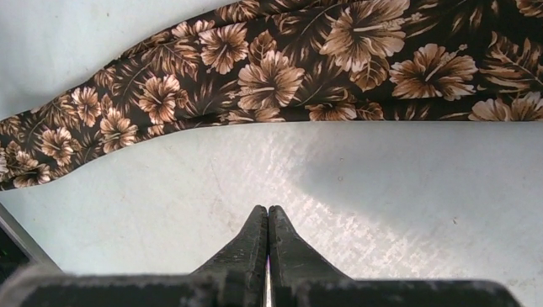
Pick the nearer of the surface at (304,289) and the surface at (289,142).
surface at (304,289)
So which is further, the surface at (257,222) or the surface at (327,145)?
surface at (327,145)
What distance is the surface at (246,90) from the camera at? [millimetres]
147
Which one is farther, camera-wise: the surface at (375,144) or the surface at (221,189)?
surface at (221,189)
Say how far the surface at (221,189) is from the surface at (304,289). [millimetres]
154
Using depth, how far is the surface at (289,142) from the surface at (257,222)? [millimetres]
51
